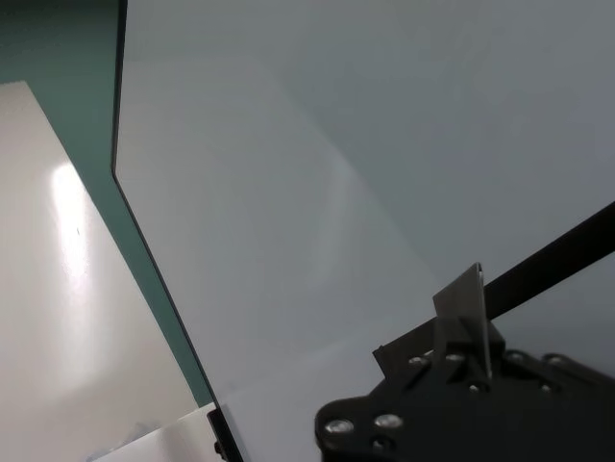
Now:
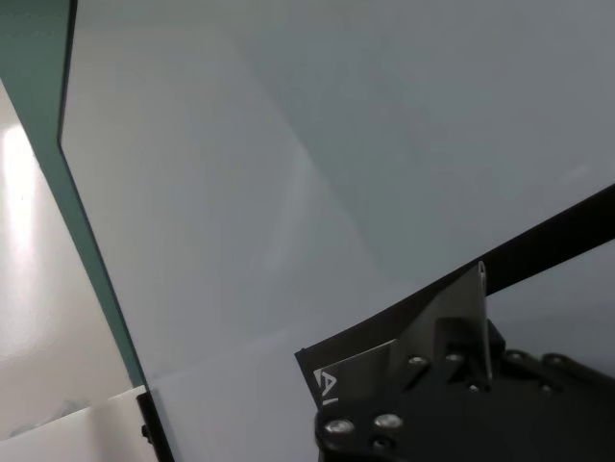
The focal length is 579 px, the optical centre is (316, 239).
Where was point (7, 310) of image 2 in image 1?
[72, 340]
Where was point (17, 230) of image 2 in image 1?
[75, 263]
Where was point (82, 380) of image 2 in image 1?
[149, 403]
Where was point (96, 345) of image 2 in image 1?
[159, 367]
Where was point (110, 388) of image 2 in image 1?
[176, 409]
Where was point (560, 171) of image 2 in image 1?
out of view
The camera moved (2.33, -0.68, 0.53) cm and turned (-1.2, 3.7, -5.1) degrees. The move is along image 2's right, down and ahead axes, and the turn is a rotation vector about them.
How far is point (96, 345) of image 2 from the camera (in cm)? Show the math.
Same point in image 1: (159, 367)
Lens distortion: small
Without the rotation = (159, 367) rotated by (1.2, -3.7, 5.1) degrees = (108, 340)
Disparity in x = 108 − 96 = 12 px
Pixels from centre = 108 − 316 = -208 px
Depth = (focal length × move right − pixels from centre × move ahead) ÷ disparity = (579 × 2.33 − (-208) × 0.53) ÷ 12 = (1349.07 − (-110.24)) ÷ 12 = 1459.31 ÷ 12 = 121.6 cm
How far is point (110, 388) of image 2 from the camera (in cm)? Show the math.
Same point in image 1: (176, 409)
Lens distortion: small
Without the rotation = (176, 409) rotated by (1.2, -3.7, 5.1) degrees = (122, 384)
Disparity in x = 122 − 110 = 12 px
Pixels from centre = 122 − 316 = -194 px
Depth = (focal length × move right − pixels from centre × move ahead) ÷ disparity = (579 × 2.33 − (-194) × 0.53) ÷ 12 = (1349.07 − (-102.82)) ÷ 12 = 1451.89 ÷ 12 = 121.0 cm
